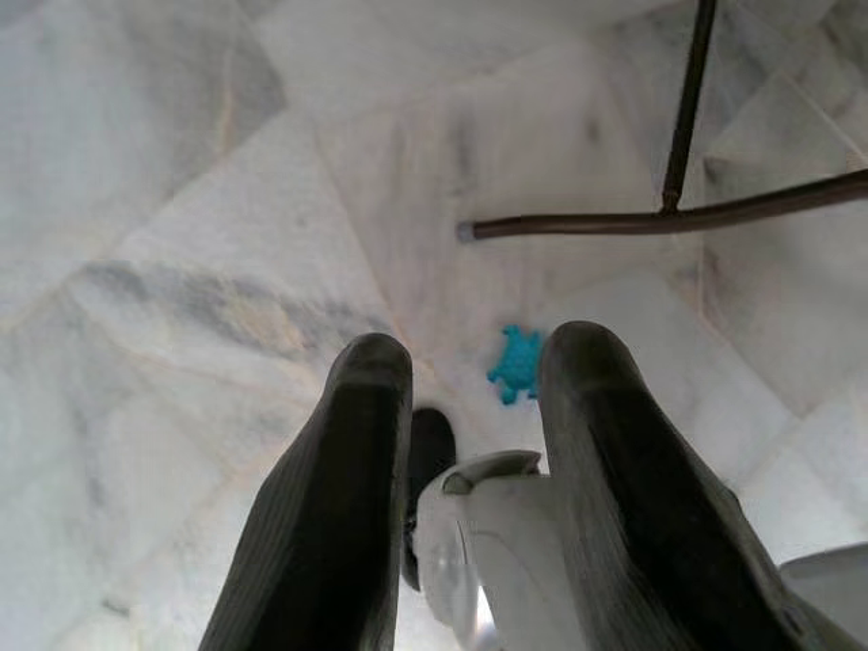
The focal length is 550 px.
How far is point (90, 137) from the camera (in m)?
0.672
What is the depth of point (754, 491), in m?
0.637
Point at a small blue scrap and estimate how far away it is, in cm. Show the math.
Pixel: (516, 365)
Edge pixels: (509, 404), (520, 327)
Span in the image = √((520 − 509)² + (404 − 327)²) = 78 px
Physical span ≈ 8.9 cm
Depth = focal length × physical span ÷ span in the image = 550 × 8.9 ÷ 78 = 62.8 cm
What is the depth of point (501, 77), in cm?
69.0
